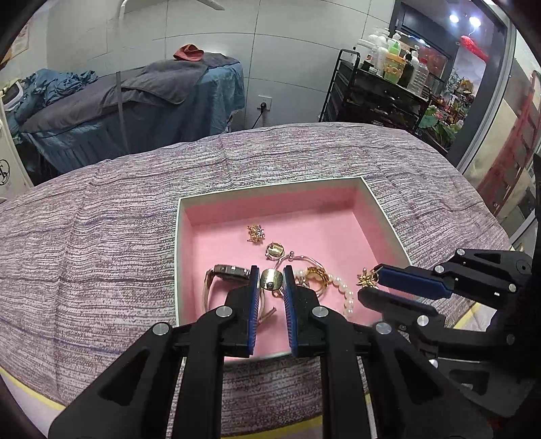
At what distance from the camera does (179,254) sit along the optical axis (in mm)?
154

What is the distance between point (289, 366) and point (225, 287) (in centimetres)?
9.3

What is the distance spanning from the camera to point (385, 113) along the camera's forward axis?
2.132ft

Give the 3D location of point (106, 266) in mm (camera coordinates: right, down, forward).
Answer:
(-176, 52, 168)

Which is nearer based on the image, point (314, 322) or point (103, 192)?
point (314, 322)

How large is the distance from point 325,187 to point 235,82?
0.843m

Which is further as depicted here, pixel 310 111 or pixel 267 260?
pixel 310 111

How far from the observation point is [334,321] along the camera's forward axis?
72 millimetres

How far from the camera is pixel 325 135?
34.8 cm

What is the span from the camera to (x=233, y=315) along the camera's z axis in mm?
77

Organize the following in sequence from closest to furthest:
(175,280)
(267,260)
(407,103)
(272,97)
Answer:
(175,280)
(267,260)
(407,103)
(272,97)

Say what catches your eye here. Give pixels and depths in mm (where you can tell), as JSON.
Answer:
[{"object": "massage bed", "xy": [136, 100], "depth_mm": 492}, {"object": "gold ring", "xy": [271, 279]}, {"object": "gold brooch", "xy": [256, 233], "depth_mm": 210}, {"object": "pearl bracelet", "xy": [345, 293]}]

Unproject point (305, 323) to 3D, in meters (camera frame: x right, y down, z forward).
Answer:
(0.014, 0.043, 0.075)

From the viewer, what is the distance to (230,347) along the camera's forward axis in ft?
0.215

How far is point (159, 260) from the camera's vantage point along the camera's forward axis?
19.1cm

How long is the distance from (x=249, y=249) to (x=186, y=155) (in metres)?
0.198

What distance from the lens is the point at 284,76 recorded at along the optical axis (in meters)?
1.016

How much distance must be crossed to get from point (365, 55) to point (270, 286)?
0.932 meters
